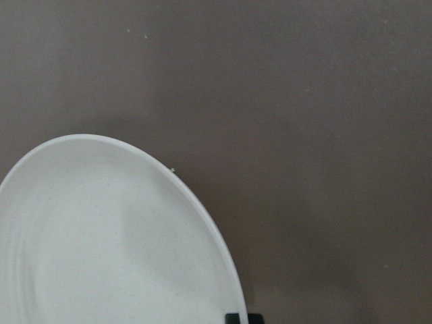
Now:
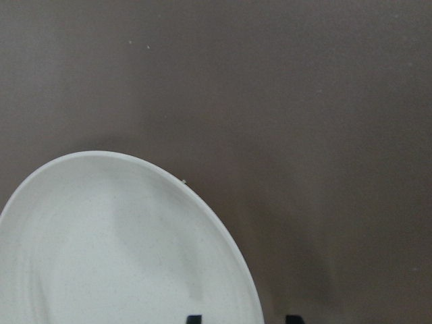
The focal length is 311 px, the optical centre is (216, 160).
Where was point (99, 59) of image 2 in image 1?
[97, 45]
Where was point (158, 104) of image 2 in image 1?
[153, 94]
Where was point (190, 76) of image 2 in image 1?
[184, 68]
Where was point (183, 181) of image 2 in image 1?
[173, 169]
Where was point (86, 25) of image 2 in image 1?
[86, 11]
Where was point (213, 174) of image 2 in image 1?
[201, 164]
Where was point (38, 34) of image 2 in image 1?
[39, 16]
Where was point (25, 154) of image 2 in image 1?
[21, 135]
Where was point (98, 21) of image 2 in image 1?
[98, 8]
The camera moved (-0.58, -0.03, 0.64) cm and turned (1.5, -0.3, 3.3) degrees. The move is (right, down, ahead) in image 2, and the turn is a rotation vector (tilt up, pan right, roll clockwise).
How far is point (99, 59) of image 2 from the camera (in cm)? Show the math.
Same point in image 1: (97, 45)
Lens distortion: small
Without the rotation = (97, 45) rotated by (-1.5, 0.3, -3.3) degrees = (94, 61)
Shift in x = 94 - 99 = -5 px, too small to triangulate
Depth by eye ≈ 21.2 cm
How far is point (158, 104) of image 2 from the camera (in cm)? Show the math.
Same point in image 1: (153, 94)
Lens distortion: small
Without the rotation = (153, 94) rotated by (-1.5, 0.3, -3.3) degrees = (152, 106)
Shift in x = 152 - 158 = -6 px, too small to triangulate
Depth by eye ≈ 19.6 cm
